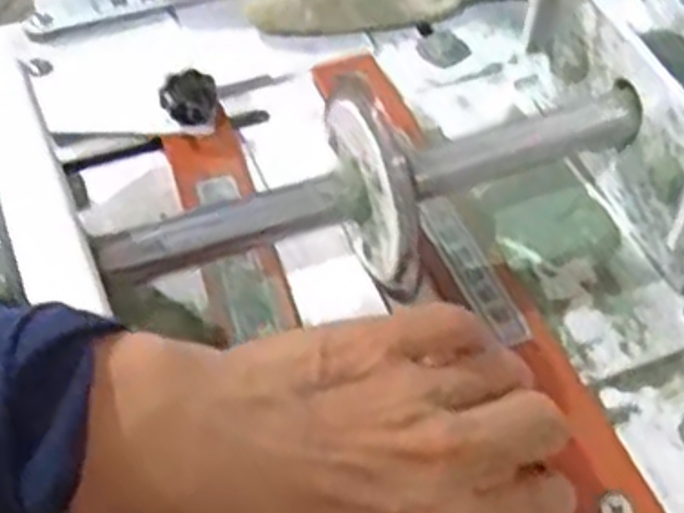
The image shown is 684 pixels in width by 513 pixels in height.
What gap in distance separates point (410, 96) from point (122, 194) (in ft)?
0.445

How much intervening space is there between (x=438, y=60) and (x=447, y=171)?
4.84 inches

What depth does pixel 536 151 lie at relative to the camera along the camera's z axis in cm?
42.3

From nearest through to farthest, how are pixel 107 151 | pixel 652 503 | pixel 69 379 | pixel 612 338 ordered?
pixel 69 379 < pixel 652 503 < pixel 612 338 < pixel 107 151

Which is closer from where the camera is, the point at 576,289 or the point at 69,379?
the point at 69,379

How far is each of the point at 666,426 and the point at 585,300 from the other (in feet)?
0.192

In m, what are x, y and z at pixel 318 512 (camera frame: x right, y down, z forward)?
(-0.006, 0.066, 0.285)

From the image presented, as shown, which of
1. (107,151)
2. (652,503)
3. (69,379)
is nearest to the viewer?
(69,379)

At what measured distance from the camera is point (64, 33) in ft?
1.701

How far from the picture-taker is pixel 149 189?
1.512 ft

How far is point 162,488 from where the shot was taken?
27.2 cm

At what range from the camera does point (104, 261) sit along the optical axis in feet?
1.223

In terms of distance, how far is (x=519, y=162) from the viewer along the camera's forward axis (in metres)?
0.424

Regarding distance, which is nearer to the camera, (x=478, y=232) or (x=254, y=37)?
(x=478, y=232)

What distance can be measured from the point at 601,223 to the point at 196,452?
0.786 feet

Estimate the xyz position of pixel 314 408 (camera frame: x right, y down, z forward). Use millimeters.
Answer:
(-7, 41, 294)

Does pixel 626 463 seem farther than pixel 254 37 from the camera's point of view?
No

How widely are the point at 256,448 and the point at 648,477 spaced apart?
0.171 meters

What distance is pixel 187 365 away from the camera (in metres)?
0.286

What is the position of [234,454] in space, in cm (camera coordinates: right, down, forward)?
(-2.7, 5.0, 27.9)

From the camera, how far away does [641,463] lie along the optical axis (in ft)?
1.283

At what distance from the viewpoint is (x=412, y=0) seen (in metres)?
0.533

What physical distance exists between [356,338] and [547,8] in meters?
0.199
